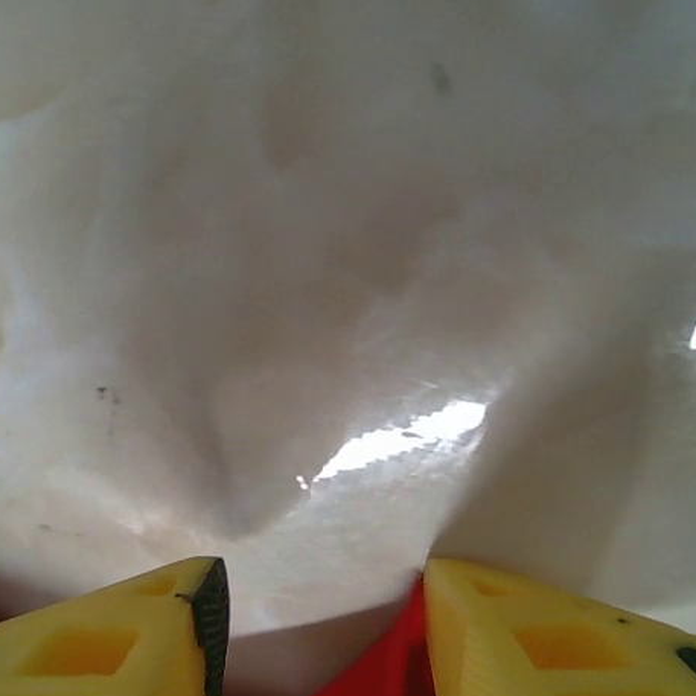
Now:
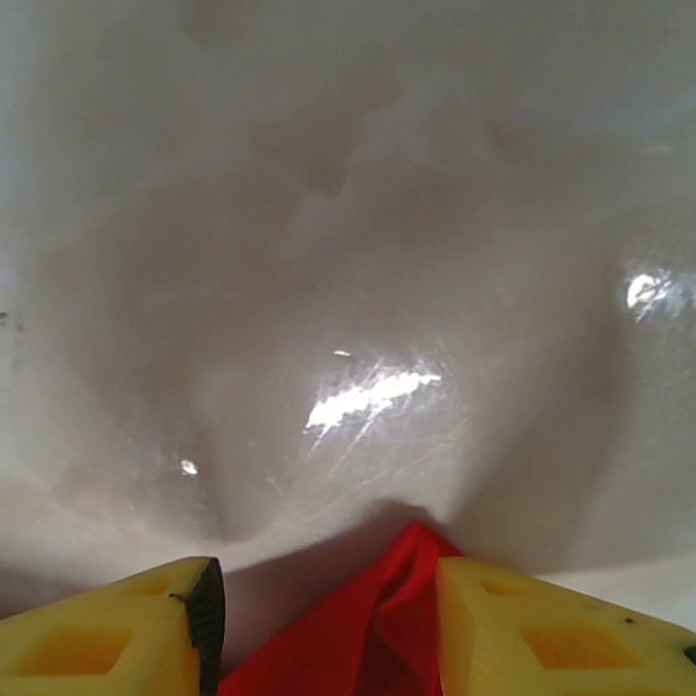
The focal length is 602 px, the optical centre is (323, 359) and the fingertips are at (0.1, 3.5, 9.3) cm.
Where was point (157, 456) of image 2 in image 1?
[218, 504]
